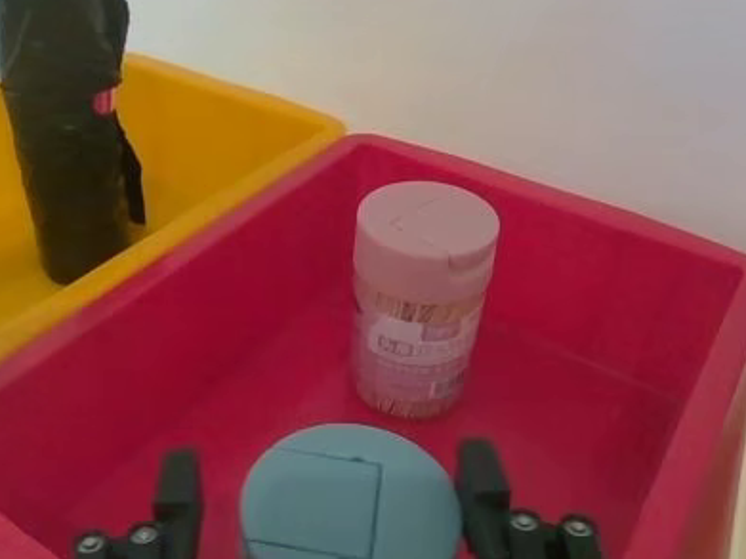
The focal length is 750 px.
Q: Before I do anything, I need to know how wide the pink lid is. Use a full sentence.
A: The span of the pink lid from edge to edge is 1.8 in.
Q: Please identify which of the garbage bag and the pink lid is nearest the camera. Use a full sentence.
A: Out of the garbage bag and the pink lid, closest to the camera is the pink lid.
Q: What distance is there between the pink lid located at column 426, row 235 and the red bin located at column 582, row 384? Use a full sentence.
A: The pink lid and the red bin are 4.3 in apart.
